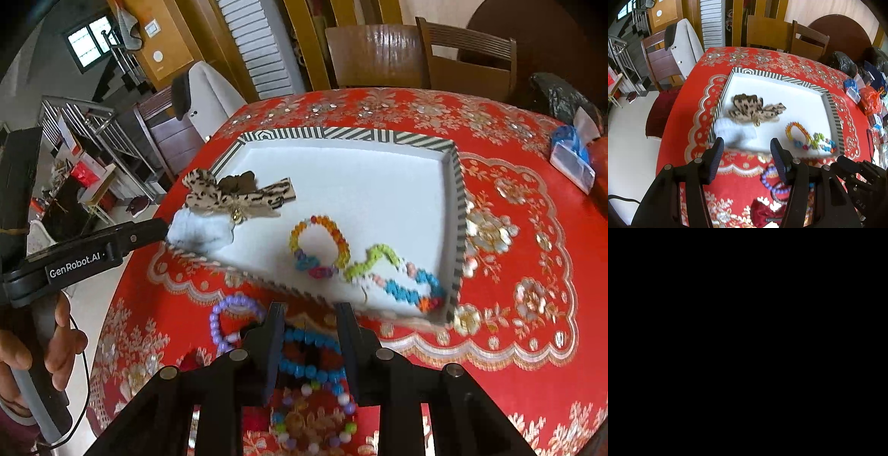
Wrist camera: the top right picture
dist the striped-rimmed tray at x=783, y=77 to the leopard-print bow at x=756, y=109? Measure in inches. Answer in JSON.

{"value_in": 6}

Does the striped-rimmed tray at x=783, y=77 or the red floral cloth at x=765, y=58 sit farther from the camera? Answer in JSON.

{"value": "red floral cloth"}

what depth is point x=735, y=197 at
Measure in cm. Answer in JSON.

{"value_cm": 16}

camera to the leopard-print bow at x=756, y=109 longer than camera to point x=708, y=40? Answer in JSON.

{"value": false}

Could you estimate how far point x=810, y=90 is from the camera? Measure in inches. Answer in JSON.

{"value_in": 12}

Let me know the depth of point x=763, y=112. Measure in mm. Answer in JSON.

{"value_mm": 229}

